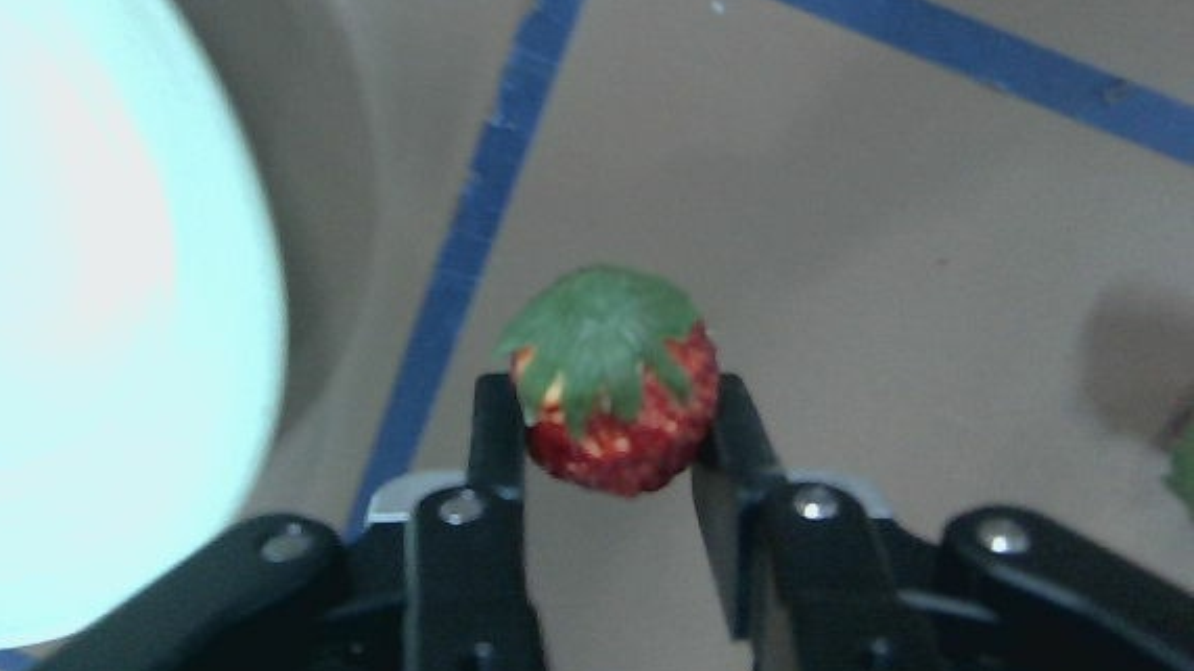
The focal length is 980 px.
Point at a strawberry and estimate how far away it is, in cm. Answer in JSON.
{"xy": [615, 371], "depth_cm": 12.9}
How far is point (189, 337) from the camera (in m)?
0.197
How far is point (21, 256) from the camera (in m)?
0.200
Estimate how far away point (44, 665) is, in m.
0.088
